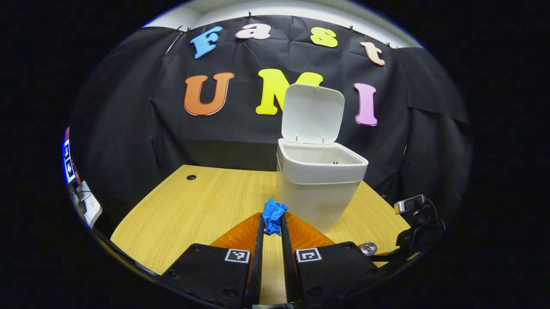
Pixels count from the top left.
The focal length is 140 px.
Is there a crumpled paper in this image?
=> yes
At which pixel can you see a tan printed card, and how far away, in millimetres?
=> I can't answer that: there isn't a tan printed card in the photo.
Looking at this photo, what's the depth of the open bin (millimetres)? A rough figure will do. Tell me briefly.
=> Close to 232mm.
